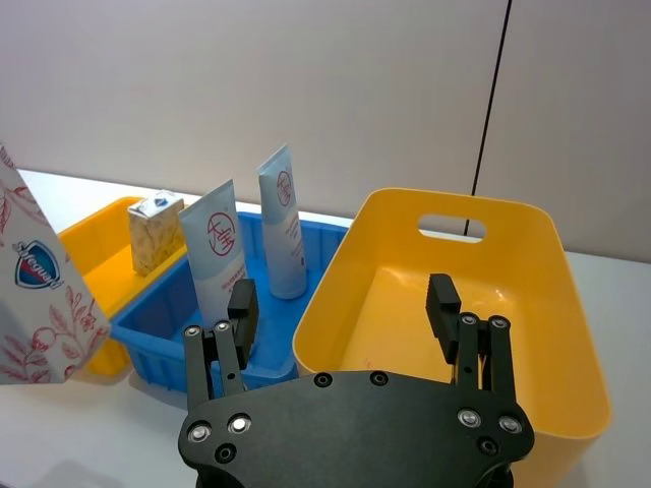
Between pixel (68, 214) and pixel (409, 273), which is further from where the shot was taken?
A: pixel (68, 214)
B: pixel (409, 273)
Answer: A
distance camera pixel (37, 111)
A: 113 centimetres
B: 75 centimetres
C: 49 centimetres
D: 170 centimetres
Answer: B
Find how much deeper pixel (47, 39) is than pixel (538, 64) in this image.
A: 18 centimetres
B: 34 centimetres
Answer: A
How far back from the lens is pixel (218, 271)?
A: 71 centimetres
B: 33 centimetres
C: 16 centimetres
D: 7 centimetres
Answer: B
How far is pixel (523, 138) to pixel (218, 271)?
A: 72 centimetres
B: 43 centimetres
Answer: B
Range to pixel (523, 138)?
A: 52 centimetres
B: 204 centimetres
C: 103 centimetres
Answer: A
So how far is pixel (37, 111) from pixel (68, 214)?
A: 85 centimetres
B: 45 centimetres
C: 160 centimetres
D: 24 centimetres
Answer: D
